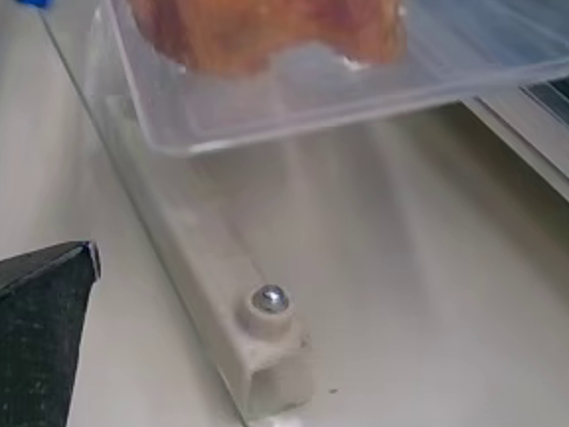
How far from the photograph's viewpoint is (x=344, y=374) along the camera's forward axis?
0.215 metres

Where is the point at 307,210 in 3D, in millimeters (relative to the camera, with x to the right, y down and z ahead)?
(8, -1, 269)

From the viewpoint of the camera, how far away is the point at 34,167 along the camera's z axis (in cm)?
27.1

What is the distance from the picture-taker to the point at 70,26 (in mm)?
349

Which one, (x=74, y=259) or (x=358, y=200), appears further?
(x=358, y=200)

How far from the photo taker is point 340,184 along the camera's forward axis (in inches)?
11.14

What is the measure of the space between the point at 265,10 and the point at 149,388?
102 millimetres

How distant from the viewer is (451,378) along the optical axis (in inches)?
8.58

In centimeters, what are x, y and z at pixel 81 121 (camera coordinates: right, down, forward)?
(-7.5, -3.4, 29.6)

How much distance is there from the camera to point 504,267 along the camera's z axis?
25.7 centimetres

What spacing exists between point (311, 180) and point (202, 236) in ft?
0.208

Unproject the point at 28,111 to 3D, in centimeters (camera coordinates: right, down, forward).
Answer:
(-9.5, -3.8, 29.6)

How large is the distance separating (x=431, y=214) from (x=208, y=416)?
116 mm

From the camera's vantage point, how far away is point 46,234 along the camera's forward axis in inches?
9.63

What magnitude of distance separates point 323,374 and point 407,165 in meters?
0.110

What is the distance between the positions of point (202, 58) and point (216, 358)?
8.0 centimetres

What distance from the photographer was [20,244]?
0.787ft

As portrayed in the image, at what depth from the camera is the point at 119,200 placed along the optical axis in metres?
0.261

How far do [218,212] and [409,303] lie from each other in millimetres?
65
